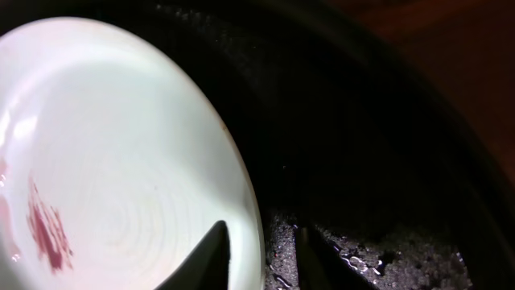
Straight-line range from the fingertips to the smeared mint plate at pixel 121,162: 3 inches.
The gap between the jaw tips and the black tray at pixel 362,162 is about 2 inches.
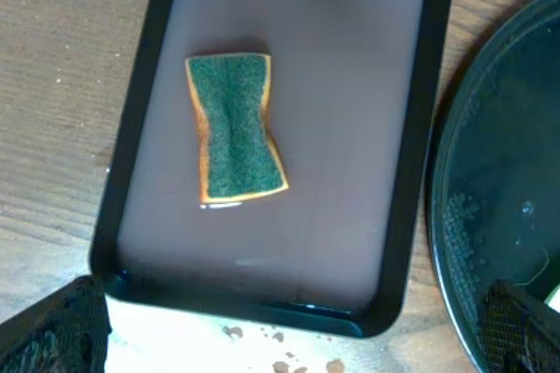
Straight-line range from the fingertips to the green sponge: 8 inches.
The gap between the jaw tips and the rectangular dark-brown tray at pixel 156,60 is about 10 inches.
